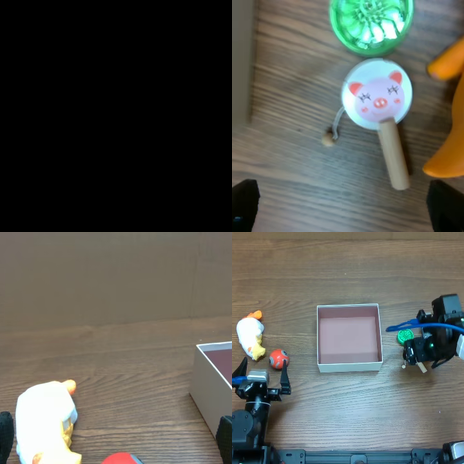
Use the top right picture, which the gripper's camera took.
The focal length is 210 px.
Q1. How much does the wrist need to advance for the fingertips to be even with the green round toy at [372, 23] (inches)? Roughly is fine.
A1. 3 in

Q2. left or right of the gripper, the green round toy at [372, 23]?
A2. Right

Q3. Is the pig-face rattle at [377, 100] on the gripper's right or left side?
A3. Right

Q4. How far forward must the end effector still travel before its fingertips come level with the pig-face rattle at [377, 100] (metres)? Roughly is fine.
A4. 0.06 m

